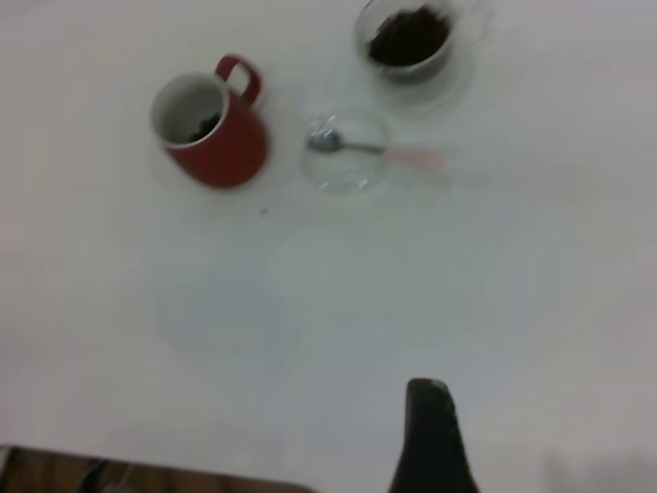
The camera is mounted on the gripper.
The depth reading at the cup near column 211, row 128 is 58.8 cm.
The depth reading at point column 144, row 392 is 57.1 cm.
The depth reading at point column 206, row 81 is 55.5 cm.
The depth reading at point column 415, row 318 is 51.2 cm.
